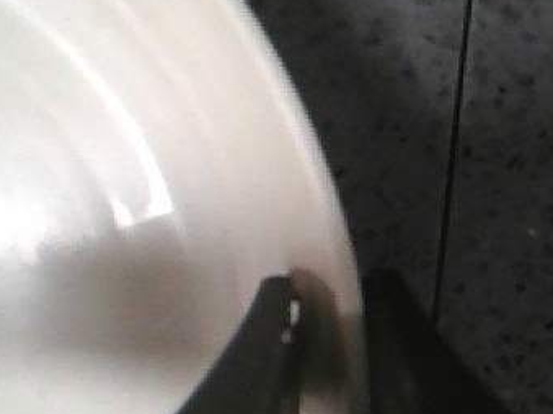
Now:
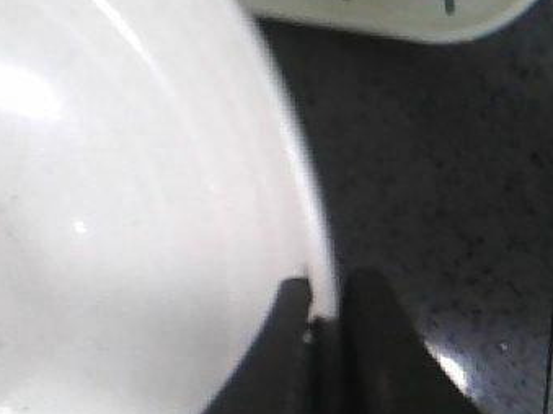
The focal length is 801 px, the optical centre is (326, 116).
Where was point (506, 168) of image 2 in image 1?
[369, 6]
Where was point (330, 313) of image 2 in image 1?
on the gripper
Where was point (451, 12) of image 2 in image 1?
out of view
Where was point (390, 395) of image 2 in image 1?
on the gripper
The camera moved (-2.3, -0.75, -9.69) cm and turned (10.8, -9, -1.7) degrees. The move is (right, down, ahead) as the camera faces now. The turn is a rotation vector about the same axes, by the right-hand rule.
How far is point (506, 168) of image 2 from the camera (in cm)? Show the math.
In image 1: (369, 6)
Lens distortion: small
With the camera's turn undone = (369, 6) rotated by (-10.8, 9, 1.7) degrees = (498, 161)
Shift in x = 498 - 506 = -8 px, too small to triangulate
Depth ~ 22.5 cm
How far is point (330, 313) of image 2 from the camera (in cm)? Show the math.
In image 1: it moves with the camera, so can't triangulate
Depth ~ 10.2 cm
